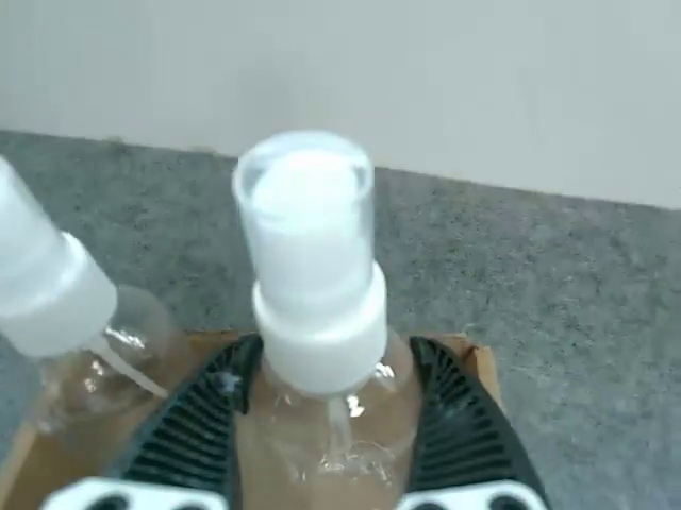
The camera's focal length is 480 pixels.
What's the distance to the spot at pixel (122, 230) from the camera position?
Around 27.0 centimeters.
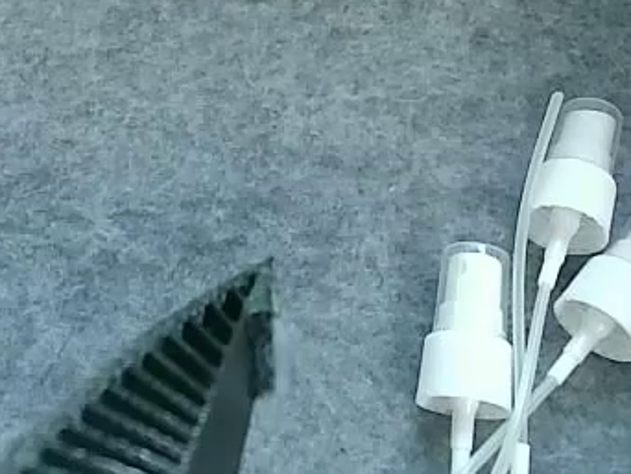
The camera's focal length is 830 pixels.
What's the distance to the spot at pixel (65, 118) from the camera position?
Around 24.5 centimeters.
